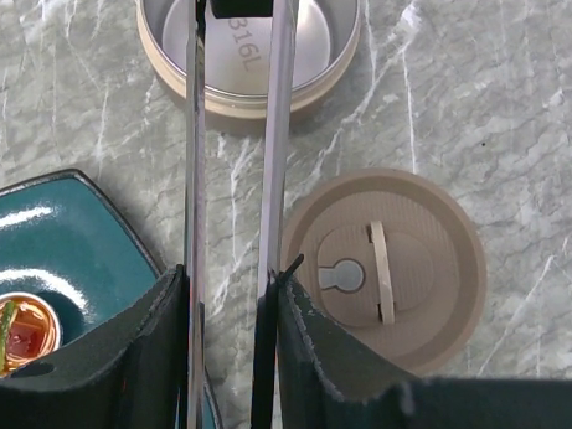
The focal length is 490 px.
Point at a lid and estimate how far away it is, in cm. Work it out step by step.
Location: (384, 270)
Opposite edges: (317, 189), (472, 331)
Apparent size = √((472 − 317)² + (331 − 189)²) = 210 px
Real size ≈ 11.2 cm
Distance = focal length × real size / apparent size = 490 × 11.2 / 210 = 26.1 cm
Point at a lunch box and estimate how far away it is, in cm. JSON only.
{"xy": [344, 35], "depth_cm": 24.9}
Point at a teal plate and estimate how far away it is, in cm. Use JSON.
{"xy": [44, 246], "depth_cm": 25.3}
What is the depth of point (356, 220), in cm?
26.9
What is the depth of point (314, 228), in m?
0.268
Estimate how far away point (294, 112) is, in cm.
25.0
